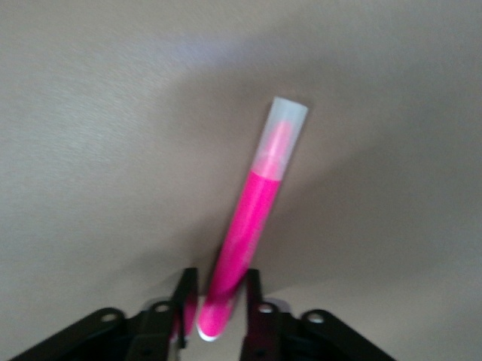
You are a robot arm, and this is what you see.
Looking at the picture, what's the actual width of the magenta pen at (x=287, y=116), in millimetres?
Somewhere near 15 mm.
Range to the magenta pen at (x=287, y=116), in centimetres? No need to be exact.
13 cm.
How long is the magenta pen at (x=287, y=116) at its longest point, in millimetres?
Roughly 134 mm.
